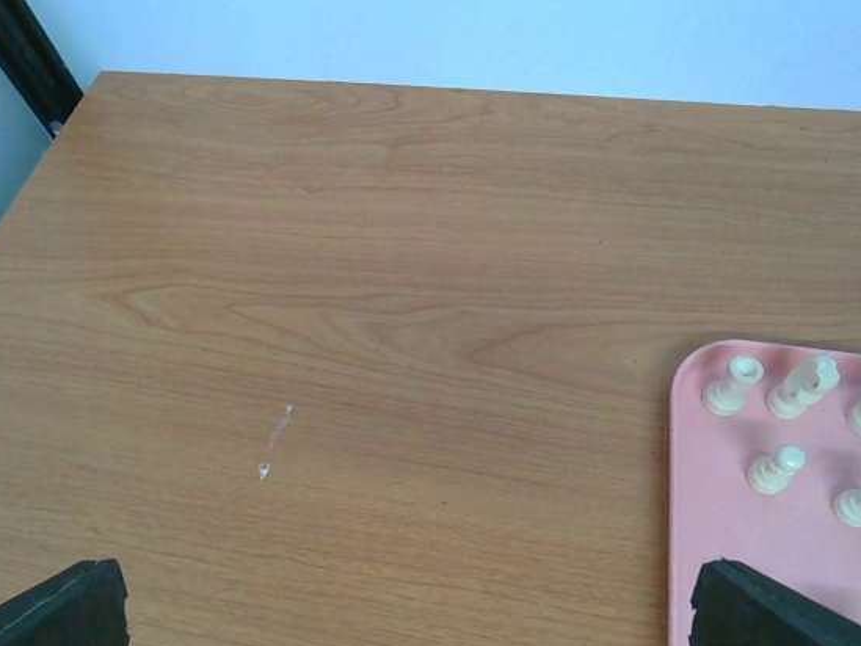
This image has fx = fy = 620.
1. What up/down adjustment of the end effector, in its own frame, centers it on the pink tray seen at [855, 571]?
Down: 102 mm.
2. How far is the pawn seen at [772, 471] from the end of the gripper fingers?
221 mm.
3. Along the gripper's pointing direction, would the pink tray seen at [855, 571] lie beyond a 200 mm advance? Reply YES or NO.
NO.
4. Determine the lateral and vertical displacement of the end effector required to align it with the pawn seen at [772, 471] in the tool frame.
Right: 152 mm and down: 70 mm.
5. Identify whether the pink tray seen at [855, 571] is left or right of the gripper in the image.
Right.
